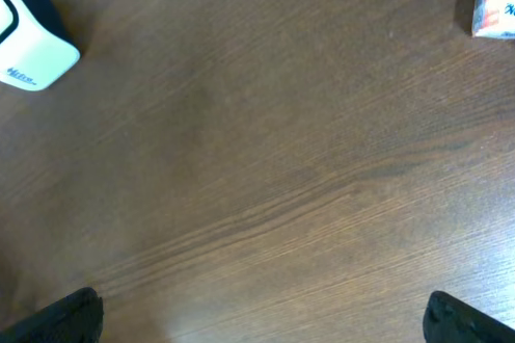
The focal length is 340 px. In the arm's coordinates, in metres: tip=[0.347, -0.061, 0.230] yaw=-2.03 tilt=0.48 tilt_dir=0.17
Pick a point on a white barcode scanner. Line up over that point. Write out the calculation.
White barcode scanner: at (9, 28)
Spot straight below the gripper: (336, 210)
Error right in the image ≈ -0.326 m
Error up in the image ≈ 0.183 m
Image right, in the arm's axes = (cos(yaw), sin(yaw)) = (cos(-2.03), sin(-2.03)) = (-0.443, -0.896)
Image up, in the arm's axes = (-sin(yaw), cos(yaw)) = (0.896, -0.443)
Move = error right × image right + error up × image up = -0.326 × (-0.443, -0.896) + 0.183 × (0.896, -0.443) = (0.308, 0.211) m
New position = tip + move = (0.347, -0.061) + (0.308, 0.211) = (0.655, 0.150) m
Length of the move = √(0.308² + 0.211²) = 0.373 m
Lined up already (within 0.02 m)? 0.373 ≥ 0.02, so no
